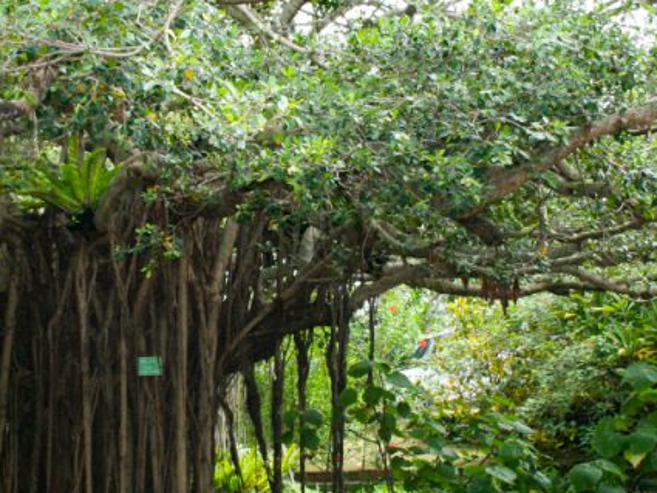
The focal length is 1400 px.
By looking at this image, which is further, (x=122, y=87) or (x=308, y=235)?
(x=308, y=235)

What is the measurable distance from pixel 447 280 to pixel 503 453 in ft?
8.20

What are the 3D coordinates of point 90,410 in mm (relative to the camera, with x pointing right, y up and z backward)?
(-1706, -1174, -9965)

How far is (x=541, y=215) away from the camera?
1017cm

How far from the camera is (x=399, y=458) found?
33.8 feet

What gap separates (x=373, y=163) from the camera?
8.29m

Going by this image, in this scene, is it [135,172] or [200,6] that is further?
[135,172]

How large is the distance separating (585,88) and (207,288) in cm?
332

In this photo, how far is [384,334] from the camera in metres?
29.4

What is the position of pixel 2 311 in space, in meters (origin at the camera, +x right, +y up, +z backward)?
(-2.42, -0.48, -10.28)

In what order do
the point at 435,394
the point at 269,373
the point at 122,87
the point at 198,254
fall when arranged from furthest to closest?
the point at 435,394 > the point at 269,373 > the point at 198,254 > the point at 122,87

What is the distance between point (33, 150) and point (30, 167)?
6.42ft

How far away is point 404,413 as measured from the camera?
33.0 feet

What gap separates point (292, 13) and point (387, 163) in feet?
8.17

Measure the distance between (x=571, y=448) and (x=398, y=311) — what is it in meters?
4.89

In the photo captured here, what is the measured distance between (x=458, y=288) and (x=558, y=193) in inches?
86.2

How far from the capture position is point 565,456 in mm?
22322

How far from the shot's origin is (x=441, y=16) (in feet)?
27.7

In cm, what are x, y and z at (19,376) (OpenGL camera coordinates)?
(-235, -99, -1056)

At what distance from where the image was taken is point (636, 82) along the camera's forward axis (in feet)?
27.6

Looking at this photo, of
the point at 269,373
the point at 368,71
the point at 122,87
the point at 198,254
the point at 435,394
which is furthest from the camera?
the point at 435,394

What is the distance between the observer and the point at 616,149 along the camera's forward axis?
30.7ft

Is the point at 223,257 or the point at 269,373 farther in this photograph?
the point at 269,373
